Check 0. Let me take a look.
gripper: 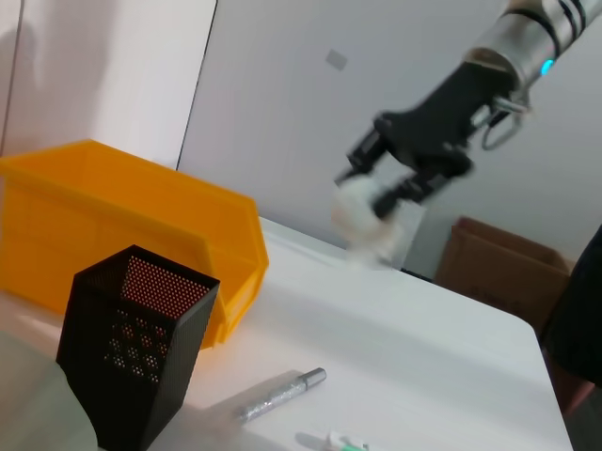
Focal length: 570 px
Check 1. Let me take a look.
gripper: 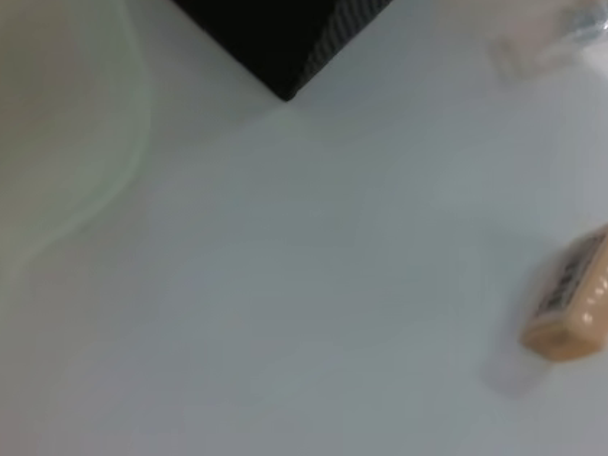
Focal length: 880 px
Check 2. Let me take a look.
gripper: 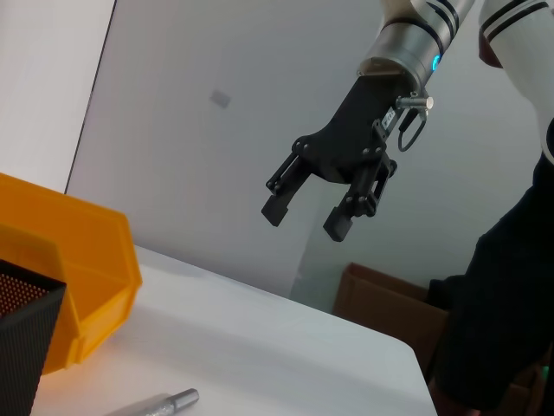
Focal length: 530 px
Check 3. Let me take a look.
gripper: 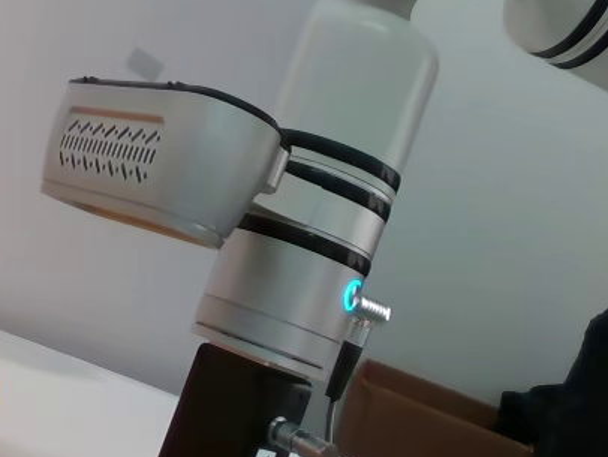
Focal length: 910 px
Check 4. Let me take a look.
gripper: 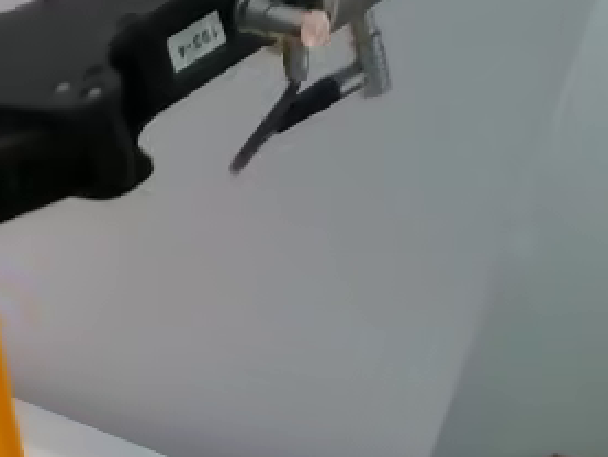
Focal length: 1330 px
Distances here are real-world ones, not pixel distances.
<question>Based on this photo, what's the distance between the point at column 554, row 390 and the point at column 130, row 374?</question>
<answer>around 180.4 centimetres</answer>
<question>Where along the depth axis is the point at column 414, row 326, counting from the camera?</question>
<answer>around 81.9 centimetres</answer>
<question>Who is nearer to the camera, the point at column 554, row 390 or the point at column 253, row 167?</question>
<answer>the point at column 253, row 167</answer>
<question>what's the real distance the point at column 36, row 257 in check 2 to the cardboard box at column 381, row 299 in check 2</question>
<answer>around 214.1 centimetres</answer>
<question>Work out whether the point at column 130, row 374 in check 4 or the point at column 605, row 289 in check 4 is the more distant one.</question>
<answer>the point at column 605, row 289 in check 4</answer>
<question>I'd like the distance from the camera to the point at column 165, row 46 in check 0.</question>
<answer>around 75.5 centimetres</answer>
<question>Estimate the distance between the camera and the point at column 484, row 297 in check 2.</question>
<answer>around 112.2 centimetres</answer>
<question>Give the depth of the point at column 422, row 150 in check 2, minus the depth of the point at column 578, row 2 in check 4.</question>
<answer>168.3 centimetres</answer>
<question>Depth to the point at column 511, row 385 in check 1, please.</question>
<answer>around 23.0 centimetres</answer>
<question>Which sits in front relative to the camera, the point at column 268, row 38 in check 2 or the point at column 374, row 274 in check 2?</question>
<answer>the point at column 268, row 38 in check 2</answer>
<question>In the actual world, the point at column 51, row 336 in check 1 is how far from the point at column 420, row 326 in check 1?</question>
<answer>around 9.2 centimetres</answer>
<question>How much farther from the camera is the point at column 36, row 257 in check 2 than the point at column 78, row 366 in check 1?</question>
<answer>16.9 centimetres</answer>
